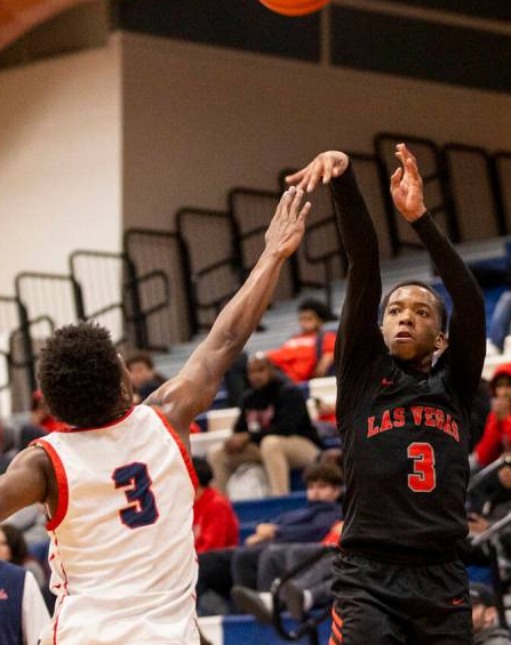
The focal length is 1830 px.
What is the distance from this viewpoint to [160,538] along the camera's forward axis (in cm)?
467

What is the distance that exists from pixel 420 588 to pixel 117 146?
13.7m

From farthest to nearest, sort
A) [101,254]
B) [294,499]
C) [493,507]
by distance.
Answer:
[101,254]
[294,499]
[493,507]

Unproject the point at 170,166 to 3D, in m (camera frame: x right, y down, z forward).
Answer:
(-0.87, -1.61, 18.87)

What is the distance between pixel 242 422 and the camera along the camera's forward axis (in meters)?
13.2

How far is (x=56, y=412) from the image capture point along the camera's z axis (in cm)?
478

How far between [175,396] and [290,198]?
2.44ft

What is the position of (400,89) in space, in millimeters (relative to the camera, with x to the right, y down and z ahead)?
(1615, -2595, 20466)

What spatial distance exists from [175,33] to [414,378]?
14.0m

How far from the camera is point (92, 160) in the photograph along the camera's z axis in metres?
18.6

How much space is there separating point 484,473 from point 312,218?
9.42 meters

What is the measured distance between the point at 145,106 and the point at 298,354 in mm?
4572

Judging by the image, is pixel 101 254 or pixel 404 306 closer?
pixel 404 306

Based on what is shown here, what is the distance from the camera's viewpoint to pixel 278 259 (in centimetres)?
517

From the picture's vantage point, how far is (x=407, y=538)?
5.13 m

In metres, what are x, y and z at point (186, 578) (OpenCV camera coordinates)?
(-0.18, 0.66, 4.71)

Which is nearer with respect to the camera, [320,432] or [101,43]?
[320,432]

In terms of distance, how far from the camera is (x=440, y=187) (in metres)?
20.1

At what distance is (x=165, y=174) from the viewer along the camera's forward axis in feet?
61.8

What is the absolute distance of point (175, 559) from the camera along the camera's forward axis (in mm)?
4673

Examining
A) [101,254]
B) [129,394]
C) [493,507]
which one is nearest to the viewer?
[129,394]

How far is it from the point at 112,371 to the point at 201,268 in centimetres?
1430

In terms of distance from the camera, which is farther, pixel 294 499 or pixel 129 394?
pixel 294 499
